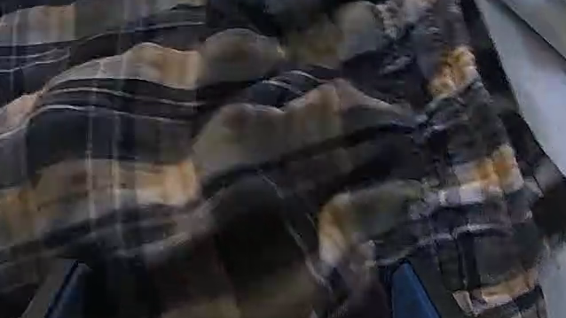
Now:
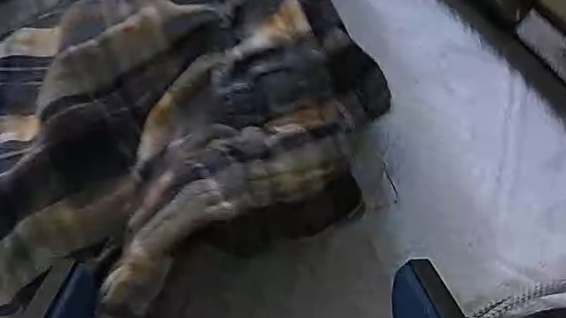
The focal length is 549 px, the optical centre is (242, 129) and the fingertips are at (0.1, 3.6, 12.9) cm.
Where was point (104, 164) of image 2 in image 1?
[274, 253]
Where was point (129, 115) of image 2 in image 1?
[298, 200]
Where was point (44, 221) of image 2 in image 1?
out of view
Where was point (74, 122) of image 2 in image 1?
[244, 201]
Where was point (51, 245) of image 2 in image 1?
out of view
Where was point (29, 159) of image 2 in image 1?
[187, 238]
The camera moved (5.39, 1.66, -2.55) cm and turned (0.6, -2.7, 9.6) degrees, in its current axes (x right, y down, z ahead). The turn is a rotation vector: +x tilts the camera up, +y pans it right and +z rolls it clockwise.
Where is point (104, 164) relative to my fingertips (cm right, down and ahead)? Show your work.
In image 1: (274, 253)
Lens distortion: small
Corrected for the turn = (274, 253) rotated by (-0.6, 2.7, -9.6) degrees = (321, 250)
Shift in x = 321 - 104 = 217 px
Pixels from centre = 321 - 242 = 79 px
Depth = (focal length · move right - pixels from centre · move ahead) / shift = (549 · 5.39 - 79 · (-2.55)) / 217 = (2959.11 - (-201.45)) / 217 = 3160.56 / 217 = 14.6 cm
Right of the camera = (x - centre x) · depth / focal length = (104 - 242) · 14.6 / 549 = -3.7 cm
Down from the camera = (y - centre y) · depth / focal length = (164 - 129) · 14.6 / 549 = 0.9 cm
From the fingertips = (right, down, depth) - fingertips = (-3.7, 0.9, 14.6) - (0.1, 3.6, 12.9) = (-3.8, -2.7, 1.7) cm
Would closing now pinch that exact spot? no
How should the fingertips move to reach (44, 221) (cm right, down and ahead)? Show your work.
In image 1: out of view, so can't triangulate
Depth by eye ≈ 14.1 cm
Right of the camera ≈ -5.4 cm
Down from the camera ≈ 2.5 cm
From the fingertips = (right, down, depth) - fingertips = (-5.4, 2.5, 14.1) - (0.1, 3.6, 12.9) = (-5.5, -1.1, 1.2) cm
Would closing now pinch that exact spot? no
